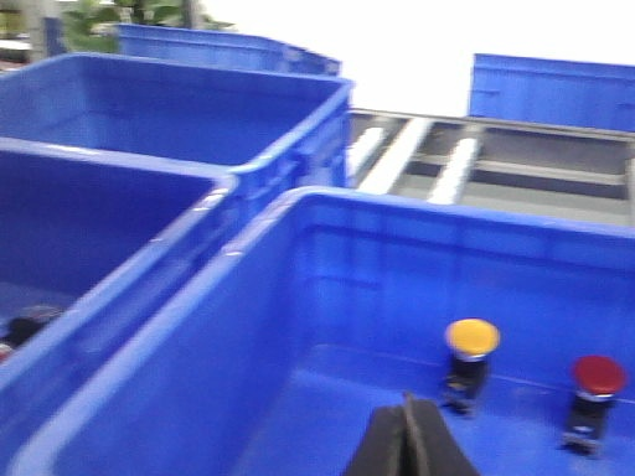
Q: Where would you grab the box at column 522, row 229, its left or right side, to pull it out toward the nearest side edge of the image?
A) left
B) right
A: B
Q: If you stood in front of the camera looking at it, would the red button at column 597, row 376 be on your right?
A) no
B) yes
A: A
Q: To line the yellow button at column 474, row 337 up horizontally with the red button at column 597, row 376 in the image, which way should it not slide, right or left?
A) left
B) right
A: A
